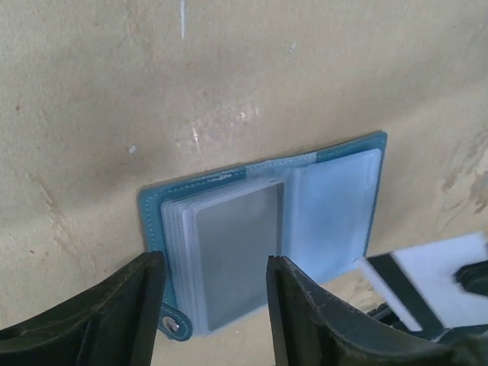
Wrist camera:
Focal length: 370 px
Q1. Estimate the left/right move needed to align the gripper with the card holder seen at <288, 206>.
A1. Right: 38 mm.

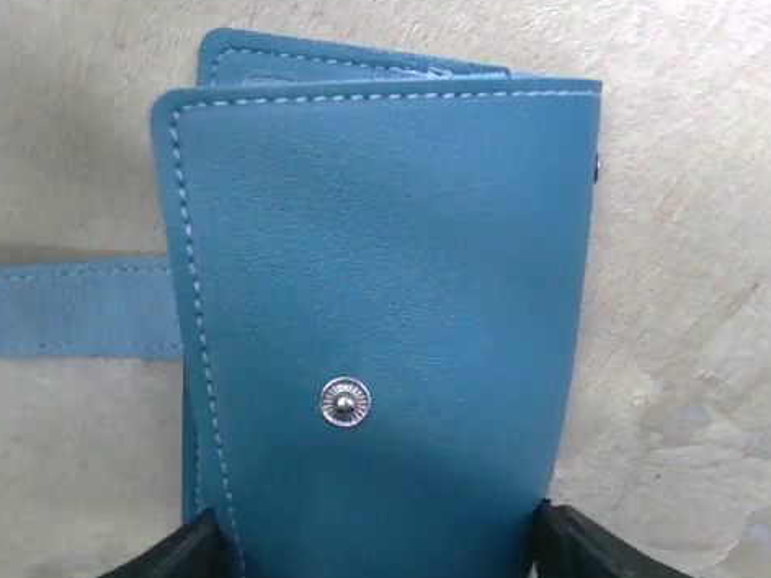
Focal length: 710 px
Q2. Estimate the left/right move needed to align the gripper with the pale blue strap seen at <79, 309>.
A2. Left: 63 mm.

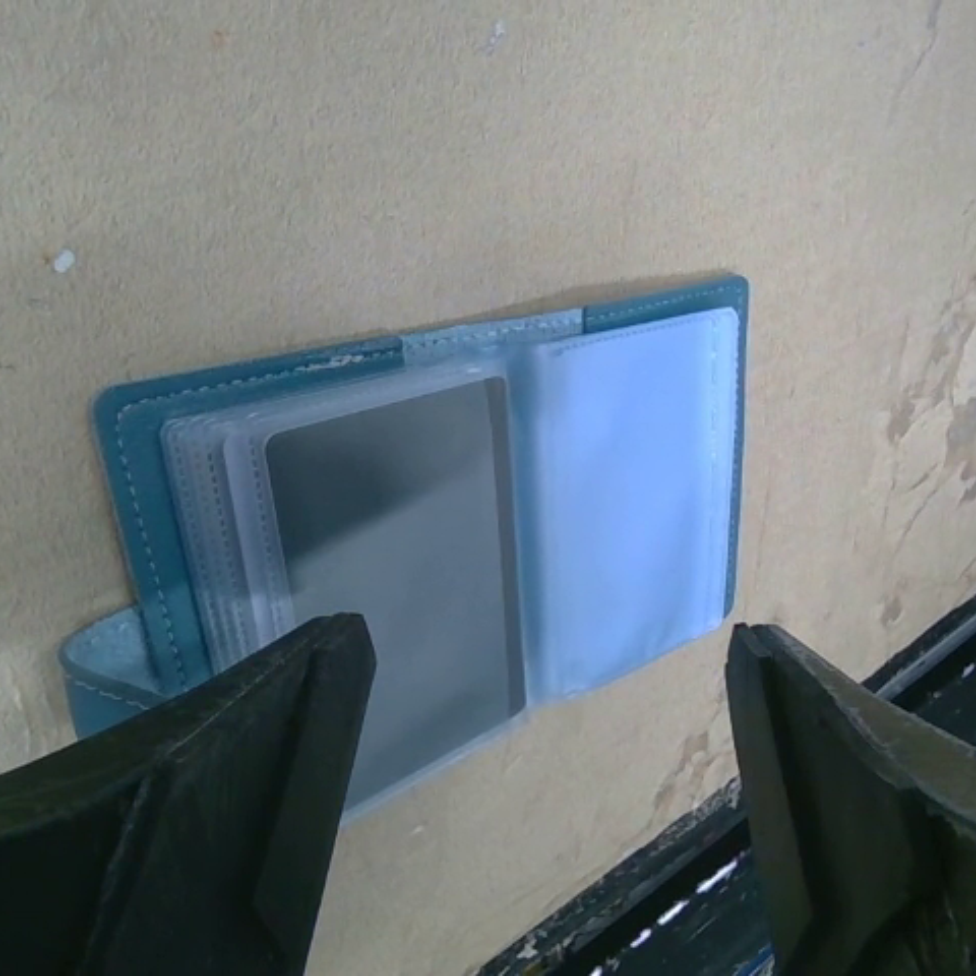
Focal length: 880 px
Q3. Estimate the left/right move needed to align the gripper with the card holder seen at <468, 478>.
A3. Left: 18 mm.

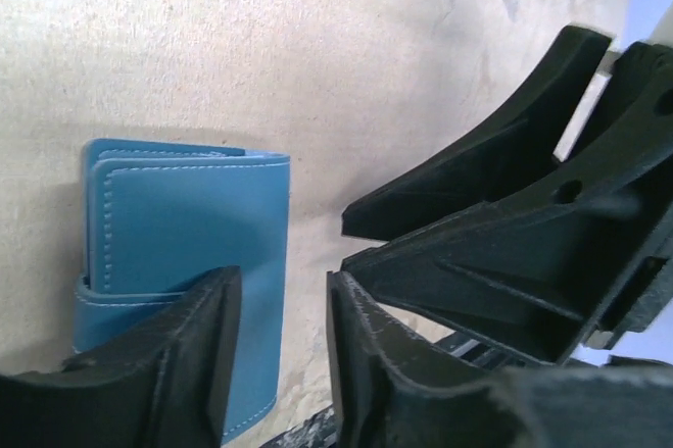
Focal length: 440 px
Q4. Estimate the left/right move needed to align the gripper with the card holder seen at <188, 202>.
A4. Left: 26 mm.

